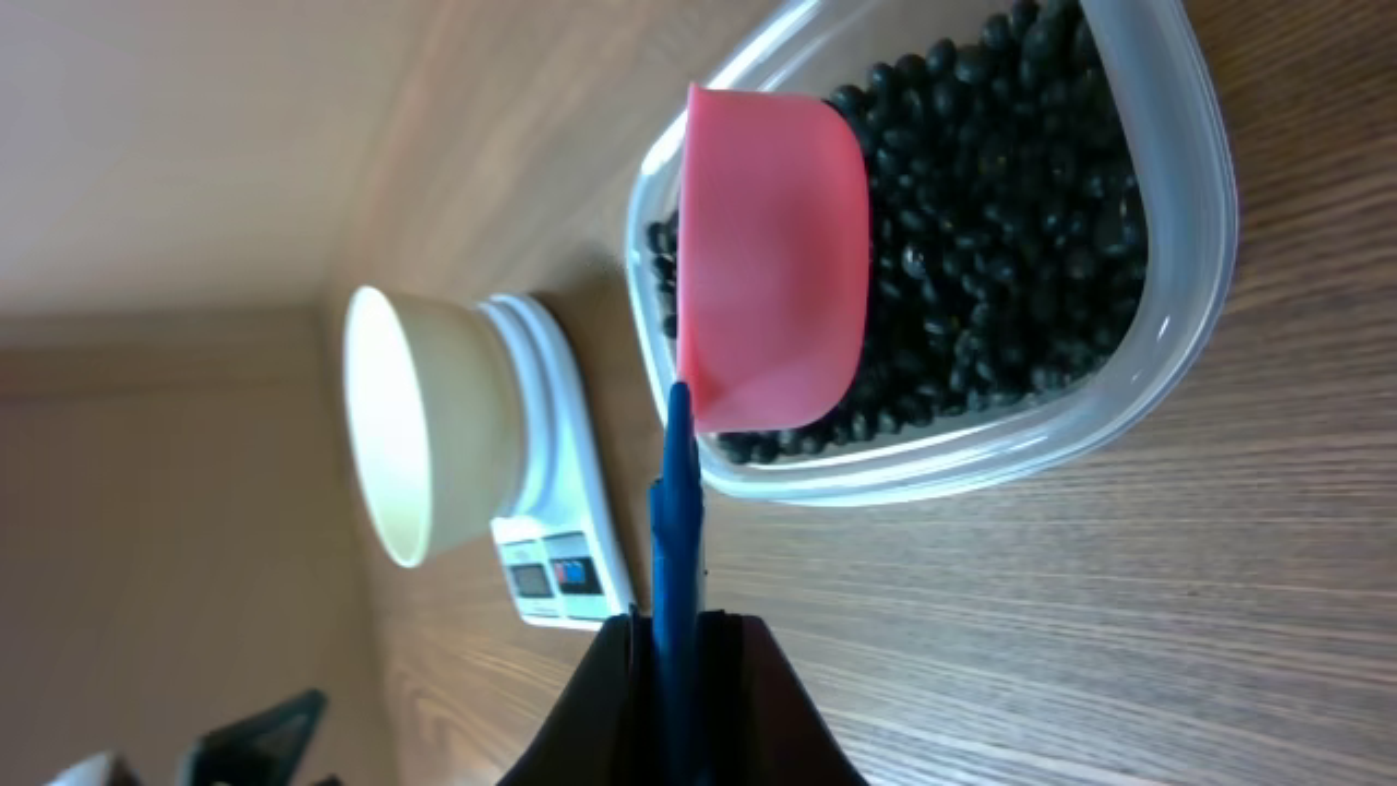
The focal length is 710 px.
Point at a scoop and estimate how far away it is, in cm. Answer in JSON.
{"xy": [773, 182], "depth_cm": 12.8}
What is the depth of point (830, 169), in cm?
13.0
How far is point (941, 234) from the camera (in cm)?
18.7
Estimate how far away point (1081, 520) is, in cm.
20.2
